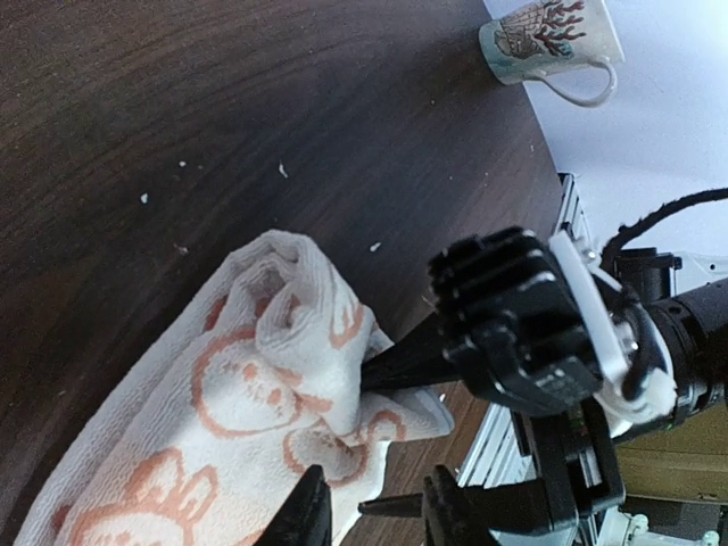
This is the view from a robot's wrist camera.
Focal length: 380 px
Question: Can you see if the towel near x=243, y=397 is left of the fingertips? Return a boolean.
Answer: true

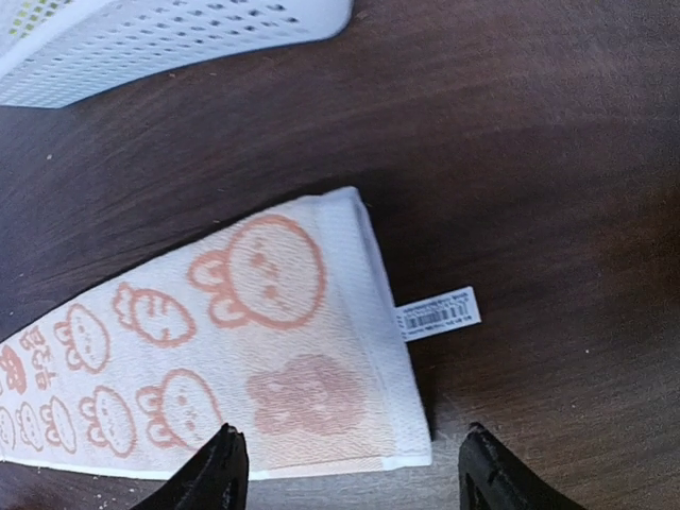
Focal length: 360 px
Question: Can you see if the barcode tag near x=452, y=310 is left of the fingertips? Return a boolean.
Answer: false

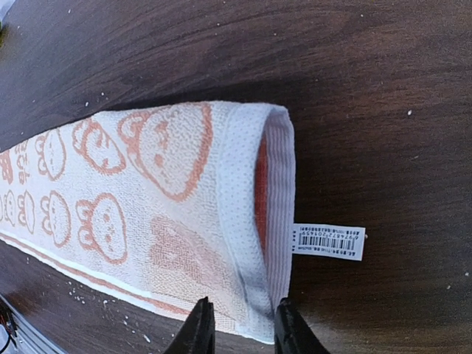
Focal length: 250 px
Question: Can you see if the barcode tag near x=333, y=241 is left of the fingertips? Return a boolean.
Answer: false

